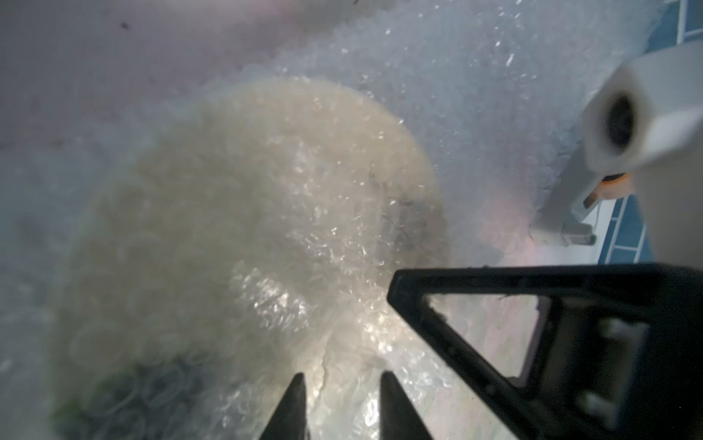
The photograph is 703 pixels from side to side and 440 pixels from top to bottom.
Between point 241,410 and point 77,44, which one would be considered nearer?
point 77,44

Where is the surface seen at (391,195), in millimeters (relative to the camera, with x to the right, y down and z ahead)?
(24, -16, 127)

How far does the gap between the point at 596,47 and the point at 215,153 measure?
1.355 ft

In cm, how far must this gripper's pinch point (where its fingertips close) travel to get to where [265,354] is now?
3.3

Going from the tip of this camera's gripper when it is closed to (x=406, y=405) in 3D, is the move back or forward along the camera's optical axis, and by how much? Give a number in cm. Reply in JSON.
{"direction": "back", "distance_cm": 2.2}

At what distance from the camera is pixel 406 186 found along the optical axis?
5.22 inches

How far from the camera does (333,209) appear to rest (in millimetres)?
107

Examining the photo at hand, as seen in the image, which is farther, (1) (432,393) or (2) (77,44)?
(1) (432,393)

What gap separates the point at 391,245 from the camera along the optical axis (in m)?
0.133

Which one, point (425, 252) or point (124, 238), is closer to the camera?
point (124, 238)

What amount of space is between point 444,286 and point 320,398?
3.15 inches

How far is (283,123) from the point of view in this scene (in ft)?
0.291

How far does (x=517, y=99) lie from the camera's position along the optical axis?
18.8cm

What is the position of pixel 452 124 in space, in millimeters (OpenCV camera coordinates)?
(64, -59, 147)

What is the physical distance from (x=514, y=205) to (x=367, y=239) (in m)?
0.171

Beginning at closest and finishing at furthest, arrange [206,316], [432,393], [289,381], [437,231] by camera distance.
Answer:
[206,316] → [289,381] → [437,231] → [432,393]

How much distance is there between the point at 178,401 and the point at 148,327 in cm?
2.9

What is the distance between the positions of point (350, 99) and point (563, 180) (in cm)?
24.9

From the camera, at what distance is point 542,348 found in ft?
0.262

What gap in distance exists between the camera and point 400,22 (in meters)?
0.112

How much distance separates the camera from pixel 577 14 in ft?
0.752

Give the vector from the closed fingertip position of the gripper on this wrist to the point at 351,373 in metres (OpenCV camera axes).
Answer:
(0.002, 0.020, 0.034)

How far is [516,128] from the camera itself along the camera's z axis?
195 mm

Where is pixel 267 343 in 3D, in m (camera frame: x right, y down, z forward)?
(-0.032, 0.043, 0.100)

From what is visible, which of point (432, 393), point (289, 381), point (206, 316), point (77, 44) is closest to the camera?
point (77, 44)

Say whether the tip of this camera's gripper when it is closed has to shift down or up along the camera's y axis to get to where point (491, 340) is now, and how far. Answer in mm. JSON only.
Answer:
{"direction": "down", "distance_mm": 52}

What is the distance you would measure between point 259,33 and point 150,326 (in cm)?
9.3
